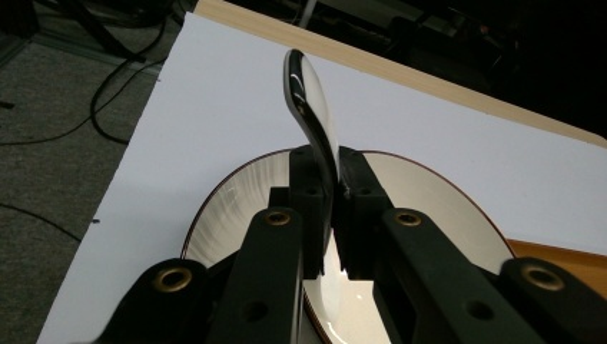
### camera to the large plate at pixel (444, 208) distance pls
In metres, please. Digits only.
0.161

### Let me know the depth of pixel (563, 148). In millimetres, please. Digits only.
436

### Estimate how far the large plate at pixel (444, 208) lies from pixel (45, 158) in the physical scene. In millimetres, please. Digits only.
972

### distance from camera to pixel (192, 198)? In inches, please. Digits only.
7.4

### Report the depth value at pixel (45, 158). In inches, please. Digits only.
31.2

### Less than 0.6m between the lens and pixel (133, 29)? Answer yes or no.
No

